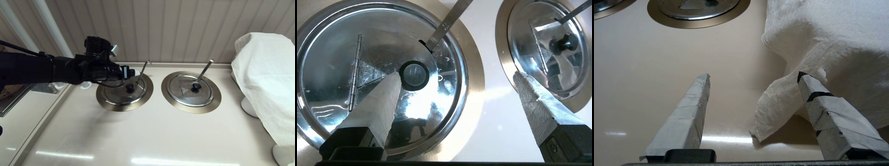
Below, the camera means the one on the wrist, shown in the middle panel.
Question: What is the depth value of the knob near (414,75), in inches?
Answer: 8.5 in

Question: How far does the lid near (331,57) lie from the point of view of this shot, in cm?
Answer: 20.7 cm

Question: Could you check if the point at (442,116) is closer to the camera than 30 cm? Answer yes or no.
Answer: yes

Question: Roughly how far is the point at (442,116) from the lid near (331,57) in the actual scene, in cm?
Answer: 18.2 cm

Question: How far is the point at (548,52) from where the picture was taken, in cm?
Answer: 33.0 cm

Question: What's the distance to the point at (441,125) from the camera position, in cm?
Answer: 24.0 cm

